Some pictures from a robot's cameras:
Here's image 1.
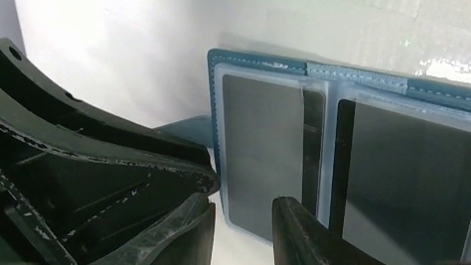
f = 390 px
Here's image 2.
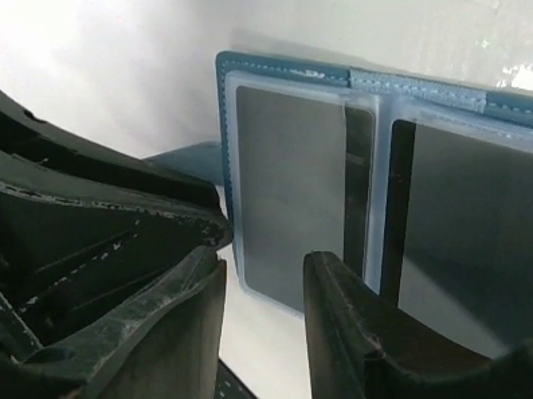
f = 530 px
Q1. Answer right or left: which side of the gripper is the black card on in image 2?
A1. right

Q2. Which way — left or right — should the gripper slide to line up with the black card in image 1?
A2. right

